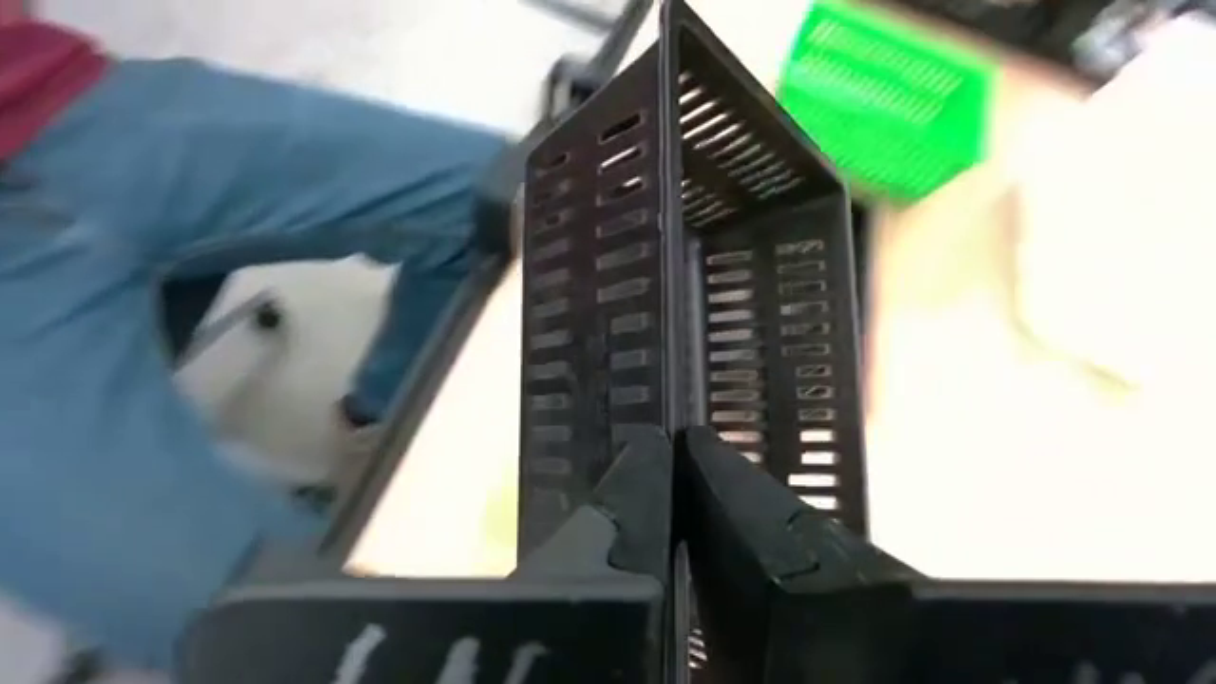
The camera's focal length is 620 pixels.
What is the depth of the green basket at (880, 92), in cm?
46.1
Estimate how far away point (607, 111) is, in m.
0.14
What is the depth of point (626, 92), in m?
0.14
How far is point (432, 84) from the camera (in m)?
1.56
